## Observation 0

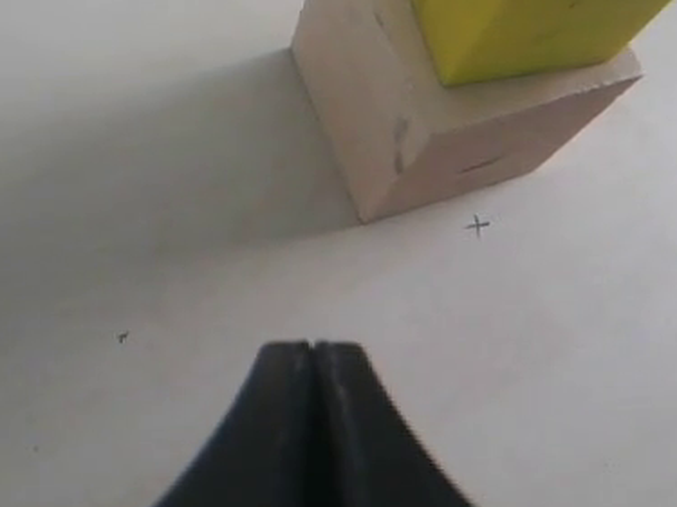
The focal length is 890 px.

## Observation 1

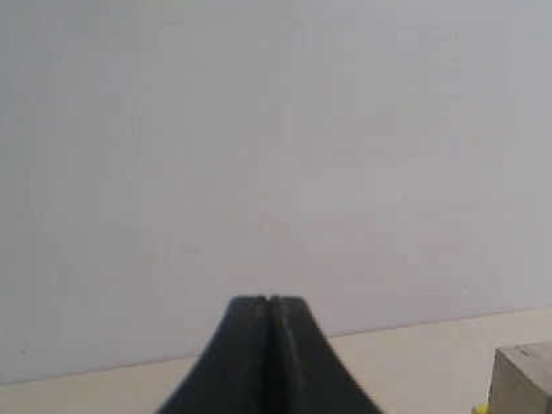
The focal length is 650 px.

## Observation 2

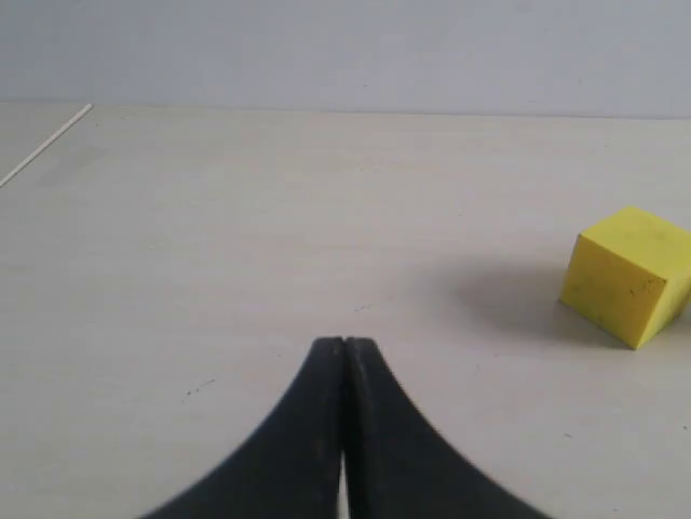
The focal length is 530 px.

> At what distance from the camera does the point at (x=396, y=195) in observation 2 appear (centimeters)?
Approximately 50.7 centimetres.
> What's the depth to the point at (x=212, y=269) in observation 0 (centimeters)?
I'd estimate 31.2 centimetres.
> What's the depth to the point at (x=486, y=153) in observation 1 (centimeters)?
I'd say 74.6 centimetres.
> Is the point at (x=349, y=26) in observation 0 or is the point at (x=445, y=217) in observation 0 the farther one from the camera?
It would be the point at (x=445, y=217) in observation 0.
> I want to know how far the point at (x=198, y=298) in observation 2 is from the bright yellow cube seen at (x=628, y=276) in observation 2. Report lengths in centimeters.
29.0 centimetres
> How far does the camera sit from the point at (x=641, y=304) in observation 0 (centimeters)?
Somewhere near 34.8 centimetres.
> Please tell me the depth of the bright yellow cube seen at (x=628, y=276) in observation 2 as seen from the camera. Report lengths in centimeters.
33.4 centimetres or so.
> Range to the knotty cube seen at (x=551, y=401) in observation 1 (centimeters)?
The depth is 37.5 centimetres.
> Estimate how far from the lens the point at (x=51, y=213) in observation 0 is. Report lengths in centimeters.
About 30.5 centimetres.
